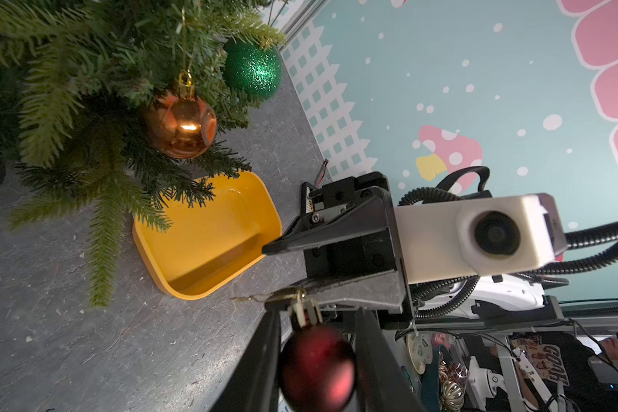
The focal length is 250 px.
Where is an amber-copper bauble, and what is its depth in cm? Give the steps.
Location: (180, 118)
Endpoints: (175, 158), (185, 97)
Apparent span = sqrt((185 - 175)**2 + (158 - 97)**2) = 62 px
True span ~ 3.9 cm
Distance = focal length * true span / apparent span = 250 * 3.9 / 62 = 15.7 cm
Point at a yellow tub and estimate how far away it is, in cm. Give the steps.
Location: (212, 243)
Endpoints: (148, 269), (272, 202)
Apparent span = sqrt((272 - 148)**2 + (269 - 202)**2) = 141 px
True span ~ 26.2 cm
Distance = focal length * true span / apparent span = 250 * 26.2 / 141 = 46.5 cm
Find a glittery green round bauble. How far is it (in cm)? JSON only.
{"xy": [251, 70], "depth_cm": 21.8}
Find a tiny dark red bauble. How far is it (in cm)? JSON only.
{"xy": [315, 366], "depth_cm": 7.7}
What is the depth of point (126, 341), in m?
0.336
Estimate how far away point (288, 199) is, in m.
0.674
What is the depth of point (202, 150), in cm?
17.4
